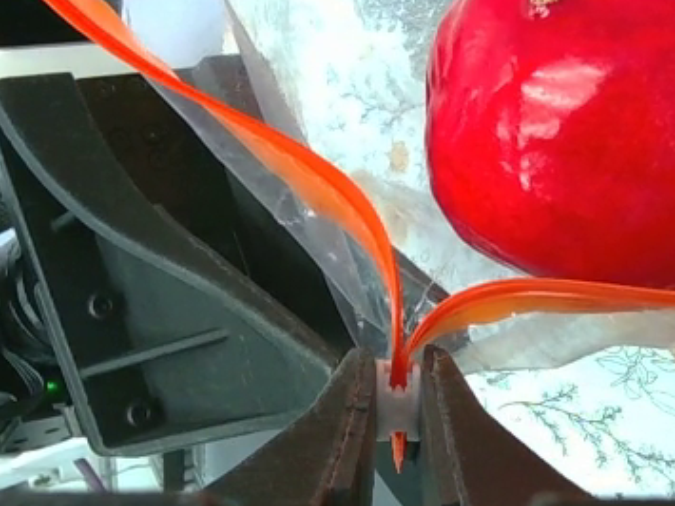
**Question:** Estimate how far the spot at pixel (x=364, y=65) lies from the spot at pixel (x=173, y=284) in the physical scene.
Options: 49 inches | 12 inches | 24 inches | 101 inches
**Answer:** 12 inches

**Question:** From this vantage point, how far off is the spot at pixel (x=364, y=65)?
Options: 18 inches | 31 inches
**Answer:** 18 inches

**Question:** Depth comparison between the spot at pixel (x=480, y=472) and the spot at pixel (x=173, y=284): which is farther?
Options: the spot at pixel (x=173, y=284) | the spot at pixel (x=480, y=472)
**Answer:** the spot at pixel (x=173, y=284)

